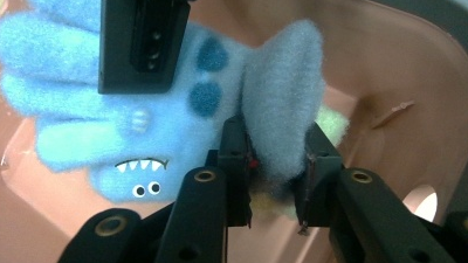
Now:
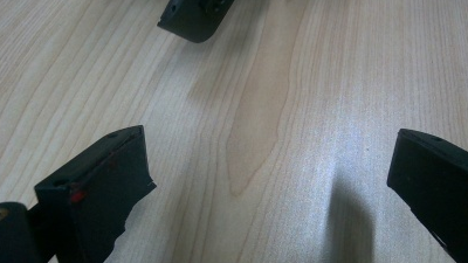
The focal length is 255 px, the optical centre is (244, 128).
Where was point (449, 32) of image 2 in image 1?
out of view
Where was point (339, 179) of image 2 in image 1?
out of view
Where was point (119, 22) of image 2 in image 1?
out of view
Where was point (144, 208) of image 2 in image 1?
out of view
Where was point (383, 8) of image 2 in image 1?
out of view
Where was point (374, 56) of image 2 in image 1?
out of view
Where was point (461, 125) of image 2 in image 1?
out of view
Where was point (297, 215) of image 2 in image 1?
out of view
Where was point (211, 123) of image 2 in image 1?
out of view
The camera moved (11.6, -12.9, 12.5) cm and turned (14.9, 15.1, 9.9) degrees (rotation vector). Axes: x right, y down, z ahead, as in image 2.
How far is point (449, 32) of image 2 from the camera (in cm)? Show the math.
In image 1: out of view, so can't triangulate
Depth ≈ 15.2 cm
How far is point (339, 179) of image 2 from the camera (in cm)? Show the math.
In image 1: out of view, so can't triangulate
Depth ≈ 11.3 cm
